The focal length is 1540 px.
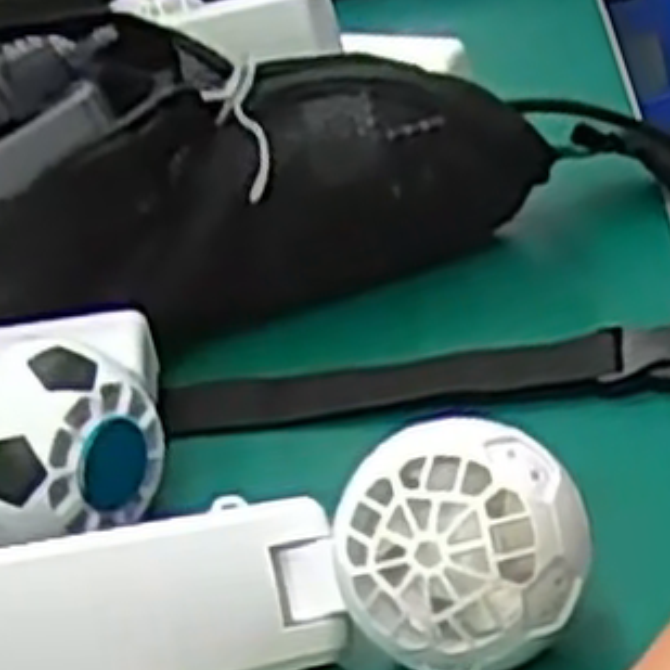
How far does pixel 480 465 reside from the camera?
36.6cm

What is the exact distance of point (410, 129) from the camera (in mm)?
545

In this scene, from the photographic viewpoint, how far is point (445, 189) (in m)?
0.563

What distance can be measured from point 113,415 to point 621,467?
0.534 feet

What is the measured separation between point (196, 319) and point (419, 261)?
89 mm

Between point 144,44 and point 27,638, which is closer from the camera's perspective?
point 27,638

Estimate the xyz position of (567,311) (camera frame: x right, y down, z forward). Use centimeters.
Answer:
(9.4, -1.0, 61.9)

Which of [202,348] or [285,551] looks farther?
[202,348]

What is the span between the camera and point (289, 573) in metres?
0.386

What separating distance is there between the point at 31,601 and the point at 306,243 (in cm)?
22.8

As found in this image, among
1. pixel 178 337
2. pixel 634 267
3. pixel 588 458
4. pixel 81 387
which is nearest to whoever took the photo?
pixel 81 387

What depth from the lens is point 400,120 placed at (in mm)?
542

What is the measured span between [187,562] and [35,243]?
183 millimetres

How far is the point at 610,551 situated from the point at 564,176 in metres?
0.154

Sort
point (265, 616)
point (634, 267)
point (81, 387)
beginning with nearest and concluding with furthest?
1. point (265, 616)
2. point (81, 387)
3. point (634, 267)

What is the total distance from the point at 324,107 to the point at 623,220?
0.135 metres

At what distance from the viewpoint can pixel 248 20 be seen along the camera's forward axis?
642 mm

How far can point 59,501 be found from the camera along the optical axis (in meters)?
0.429

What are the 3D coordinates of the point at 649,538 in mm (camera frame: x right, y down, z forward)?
(104, 67, 502)

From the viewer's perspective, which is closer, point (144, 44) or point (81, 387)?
point (81, 387)

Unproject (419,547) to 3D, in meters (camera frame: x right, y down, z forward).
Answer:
(0.020, 0.049, 0.355)

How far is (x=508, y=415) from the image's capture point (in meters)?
0.485

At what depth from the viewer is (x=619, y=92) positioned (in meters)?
1.002
